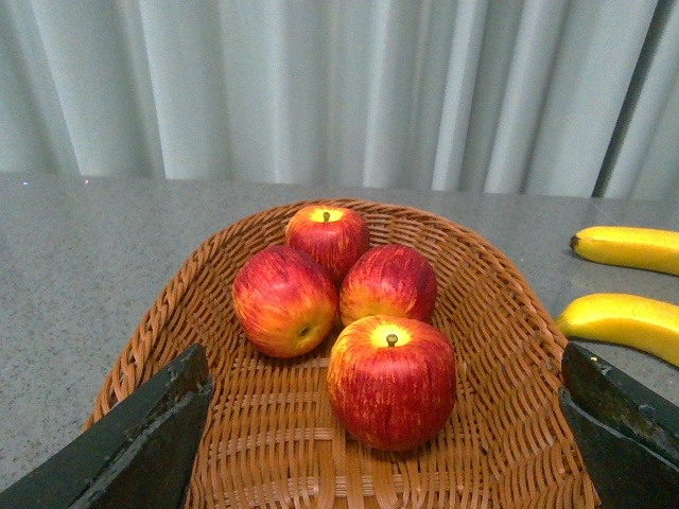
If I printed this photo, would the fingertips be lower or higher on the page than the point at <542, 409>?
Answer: Higher.
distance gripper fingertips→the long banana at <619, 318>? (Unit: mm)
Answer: Around 303 mm.
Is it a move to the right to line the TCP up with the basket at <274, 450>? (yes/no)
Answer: No.
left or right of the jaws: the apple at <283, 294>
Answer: Left.
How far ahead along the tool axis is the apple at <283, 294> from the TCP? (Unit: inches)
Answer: Around 5.5 in.
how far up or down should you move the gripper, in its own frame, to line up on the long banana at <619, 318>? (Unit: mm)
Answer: Down 134 mm.
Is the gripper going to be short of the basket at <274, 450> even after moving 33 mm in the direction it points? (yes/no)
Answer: Yes.
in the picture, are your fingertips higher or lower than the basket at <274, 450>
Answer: Higher.
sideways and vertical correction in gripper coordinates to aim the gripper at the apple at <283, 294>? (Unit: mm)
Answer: Left 44 mm, down 83 mm.
